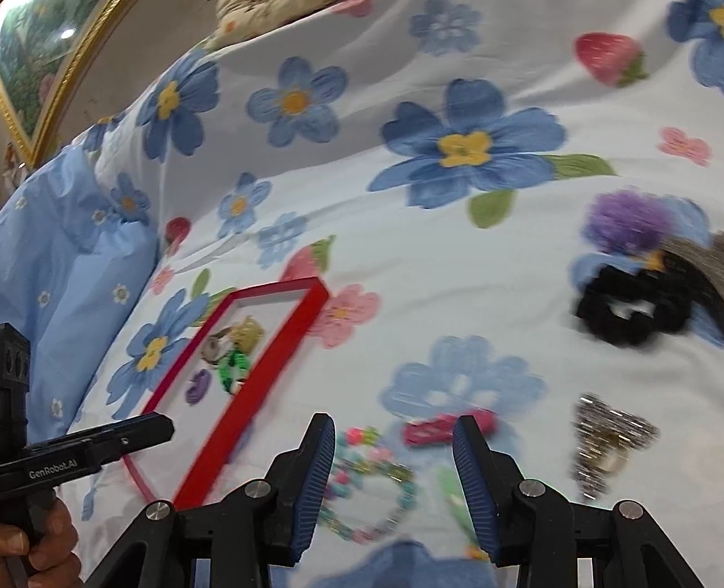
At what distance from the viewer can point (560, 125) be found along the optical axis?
0.376 m

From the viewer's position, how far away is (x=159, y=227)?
2.541 feet

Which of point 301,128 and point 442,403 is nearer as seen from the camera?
point 442,403

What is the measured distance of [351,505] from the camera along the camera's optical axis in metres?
0.184

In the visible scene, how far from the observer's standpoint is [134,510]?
232 mm

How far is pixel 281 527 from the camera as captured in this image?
6.3 centimetres

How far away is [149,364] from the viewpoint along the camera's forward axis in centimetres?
51.1

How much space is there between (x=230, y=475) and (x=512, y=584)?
233mm

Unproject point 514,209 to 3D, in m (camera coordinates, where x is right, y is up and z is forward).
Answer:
(0.151, 0.088, 0.320)

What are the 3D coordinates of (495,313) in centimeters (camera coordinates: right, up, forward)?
(9.9, -1.3, 24.6)

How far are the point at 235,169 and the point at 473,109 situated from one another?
445 mm

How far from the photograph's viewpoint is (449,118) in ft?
1.547

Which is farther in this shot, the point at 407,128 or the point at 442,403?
the point at 407,128

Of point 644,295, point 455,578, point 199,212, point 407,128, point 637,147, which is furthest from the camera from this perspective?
point 199,212

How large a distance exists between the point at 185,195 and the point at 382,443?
712 mm

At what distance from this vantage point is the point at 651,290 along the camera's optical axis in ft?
0.560

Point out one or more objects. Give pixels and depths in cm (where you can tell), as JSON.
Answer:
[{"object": "bracelet", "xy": [376, 487]}, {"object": "blue pillow", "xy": [44, 261]}, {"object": "pink clip", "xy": [444, 428]}, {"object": "glittery clip", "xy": [608, 437], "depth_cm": 14.2}]

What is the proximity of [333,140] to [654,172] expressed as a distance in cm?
47.2
